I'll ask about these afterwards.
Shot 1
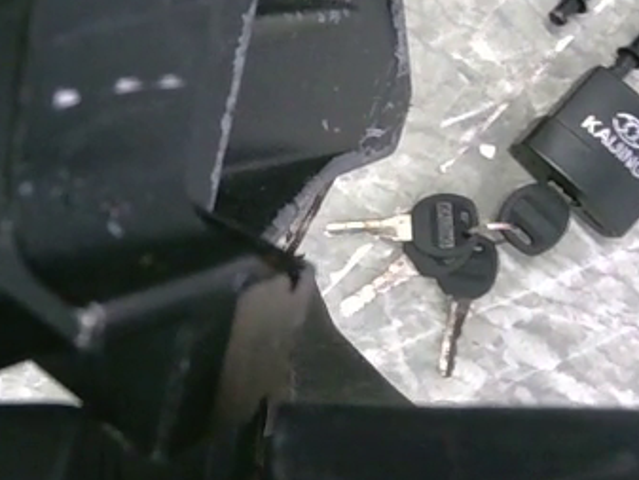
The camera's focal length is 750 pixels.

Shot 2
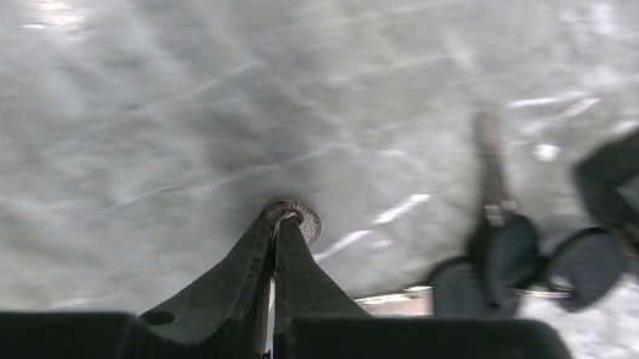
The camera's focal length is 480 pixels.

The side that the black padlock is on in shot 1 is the right.
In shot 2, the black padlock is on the right.
